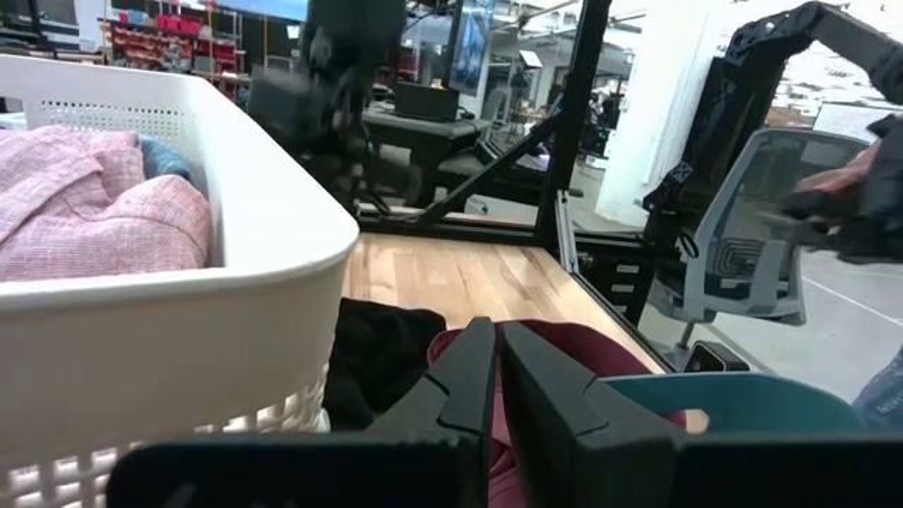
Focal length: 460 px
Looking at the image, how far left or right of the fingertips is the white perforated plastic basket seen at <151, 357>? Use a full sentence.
The left/right gap between the gripper fingers and the white perforated plastic basket seen at <151, 357> measures 7.0 cm left.

